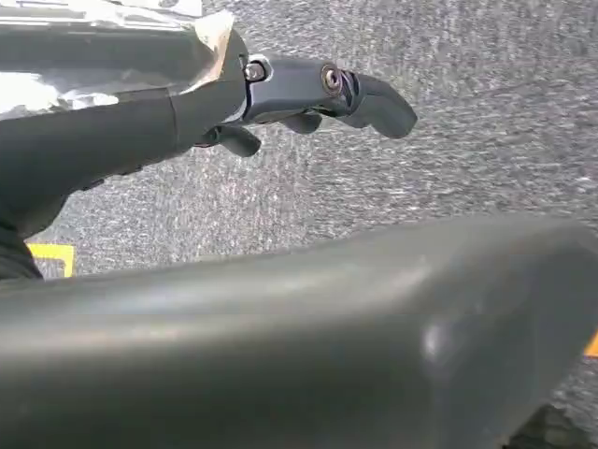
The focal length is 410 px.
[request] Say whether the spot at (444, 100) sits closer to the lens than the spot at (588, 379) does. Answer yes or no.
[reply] No
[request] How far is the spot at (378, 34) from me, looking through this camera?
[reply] ~552 millimeters
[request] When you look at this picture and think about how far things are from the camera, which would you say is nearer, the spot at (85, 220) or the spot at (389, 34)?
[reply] The spot at (389, 34)
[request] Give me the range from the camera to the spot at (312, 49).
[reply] ~606 millimeters
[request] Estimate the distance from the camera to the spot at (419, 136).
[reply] ~500 millimeters
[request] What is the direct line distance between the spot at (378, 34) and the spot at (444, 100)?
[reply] ~142 millimeters
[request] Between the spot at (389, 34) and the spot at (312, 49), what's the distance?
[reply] ~119 millimeters
